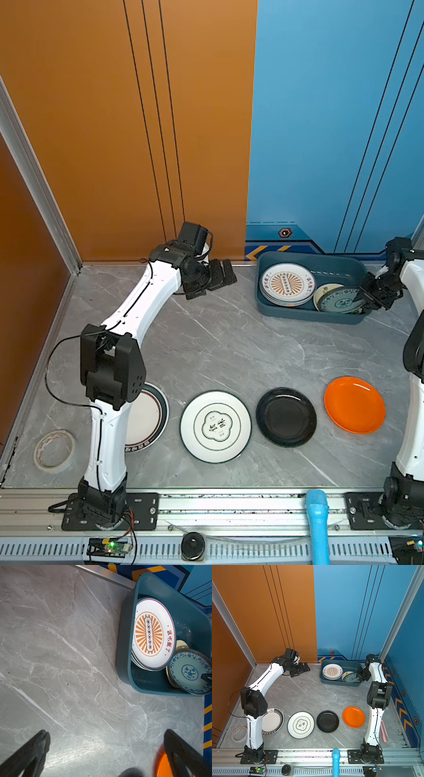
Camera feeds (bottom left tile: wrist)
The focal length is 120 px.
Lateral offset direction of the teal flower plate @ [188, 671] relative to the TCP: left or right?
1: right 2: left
1: right
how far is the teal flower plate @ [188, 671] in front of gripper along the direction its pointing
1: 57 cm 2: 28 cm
2: 28 cm
